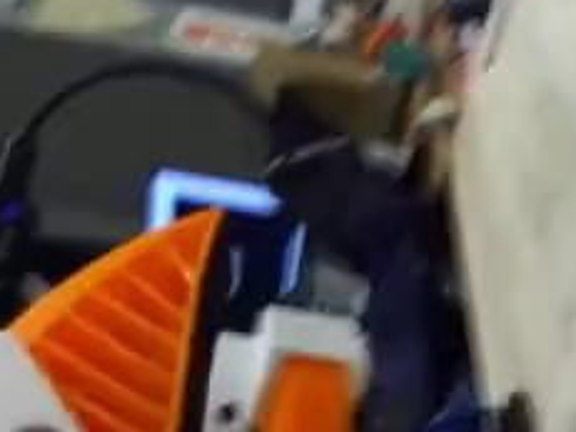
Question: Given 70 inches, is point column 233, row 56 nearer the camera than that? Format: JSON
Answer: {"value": false}

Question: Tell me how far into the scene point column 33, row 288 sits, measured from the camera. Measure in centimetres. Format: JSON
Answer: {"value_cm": 43.5}

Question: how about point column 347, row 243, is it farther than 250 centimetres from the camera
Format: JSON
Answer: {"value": false}

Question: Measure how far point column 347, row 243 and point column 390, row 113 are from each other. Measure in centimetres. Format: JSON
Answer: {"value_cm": 58.9}

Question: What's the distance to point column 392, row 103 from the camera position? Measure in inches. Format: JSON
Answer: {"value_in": 73.1}

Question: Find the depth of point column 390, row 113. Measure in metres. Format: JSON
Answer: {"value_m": 1.865}

